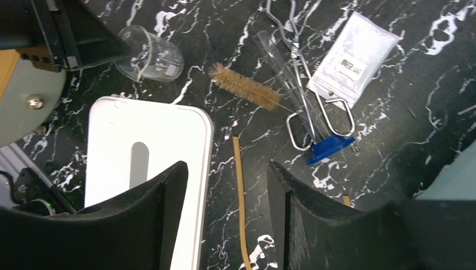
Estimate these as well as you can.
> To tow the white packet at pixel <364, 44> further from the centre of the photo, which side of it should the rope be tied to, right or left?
right
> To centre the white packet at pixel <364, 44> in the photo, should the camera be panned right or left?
right
